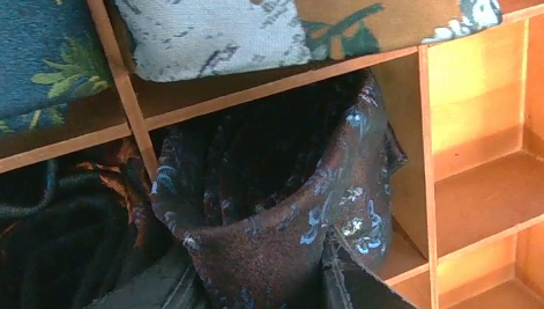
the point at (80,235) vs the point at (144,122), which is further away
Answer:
The farther one is the point at (80,235).
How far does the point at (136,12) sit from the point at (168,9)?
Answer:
~0.9 cm
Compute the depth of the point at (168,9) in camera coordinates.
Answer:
About 9.5 cm from the camera.
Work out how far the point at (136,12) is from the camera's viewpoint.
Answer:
Somewhere near 10.1 cm.
